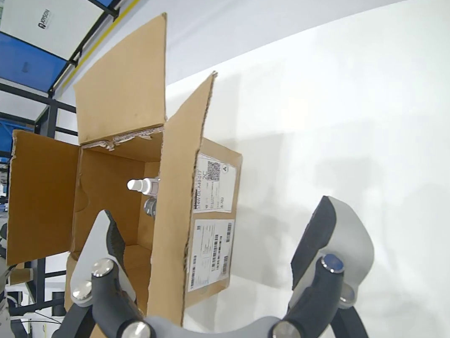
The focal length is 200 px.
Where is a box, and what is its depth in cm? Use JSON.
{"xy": [61, 184], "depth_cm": 40.2}
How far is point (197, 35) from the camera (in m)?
1.42
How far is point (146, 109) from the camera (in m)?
0.25
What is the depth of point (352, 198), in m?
0.24
